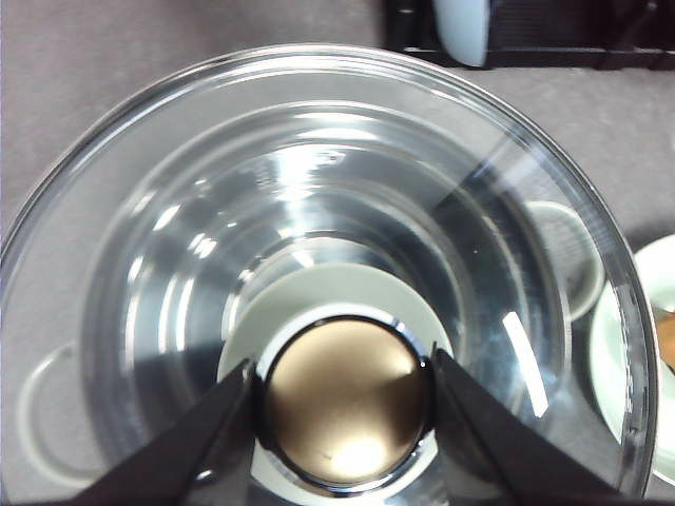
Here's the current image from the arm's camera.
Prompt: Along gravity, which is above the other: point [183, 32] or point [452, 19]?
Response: Point [452, 19] is higher.

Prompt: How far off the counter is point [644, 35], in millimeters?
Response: It's 24mm up.

